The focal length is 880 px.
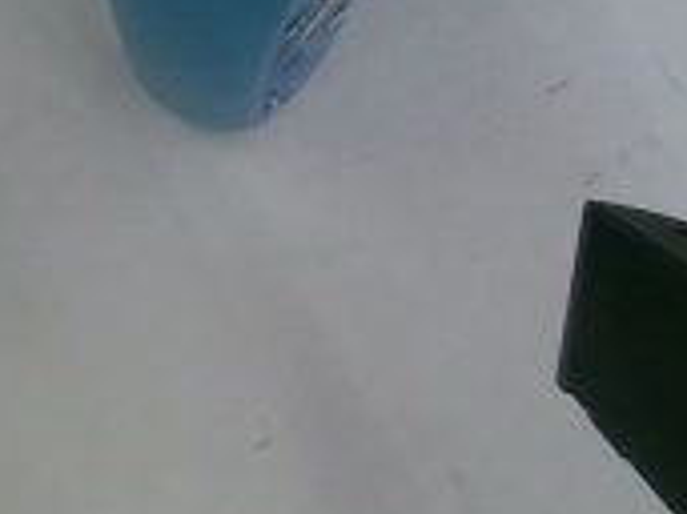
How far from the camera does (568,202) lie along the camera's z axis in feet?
0.849

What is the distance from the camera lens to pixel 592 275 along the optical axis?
4.14 inches

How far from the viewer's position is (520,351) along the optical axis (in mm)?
256

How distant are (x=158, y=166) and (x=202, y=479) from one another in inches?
3.46

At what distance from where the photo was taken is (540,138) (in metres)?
0.258

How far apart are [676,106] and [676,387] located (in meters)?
0.189

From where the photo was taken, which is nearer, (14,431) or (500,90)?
(14,431)

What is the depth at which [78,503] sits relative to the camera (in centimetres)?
23.7

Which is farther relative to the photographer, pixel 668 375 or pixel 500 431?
pixel 500 431

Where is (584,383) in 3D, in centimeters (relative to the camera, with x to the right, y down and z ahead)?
(2.7, 1.4, 10.9)

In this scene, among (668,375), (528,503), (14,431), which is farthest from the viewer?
(528,503)

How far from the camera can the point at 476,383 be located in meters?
0.254

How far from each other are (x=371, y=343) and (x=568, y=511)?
0.069m

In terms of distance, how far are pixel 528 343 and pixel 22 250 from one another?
0.468 ft

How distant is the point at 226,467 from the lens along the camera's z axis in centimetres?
24.3

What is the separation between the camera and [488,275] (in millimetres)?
255

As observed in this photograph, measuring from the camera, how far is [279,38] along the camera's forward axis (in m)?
0.154

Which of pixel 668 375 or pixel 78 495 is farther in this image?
pixel 78 495

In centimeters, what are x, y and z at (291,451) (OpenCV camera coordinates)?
(-1.5, 5.3, 24.6)

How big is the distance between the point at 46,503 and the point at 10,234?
0.076 meters

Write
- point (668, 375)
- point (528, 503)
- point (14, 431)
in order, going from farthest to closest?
point (528, 503)
point (14, 431)
point (668, 375)

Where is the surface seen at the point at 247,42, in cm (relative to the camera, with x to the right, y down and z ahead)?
(-1.7, -3.8, 15.2)

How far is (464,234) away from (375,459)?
67mm
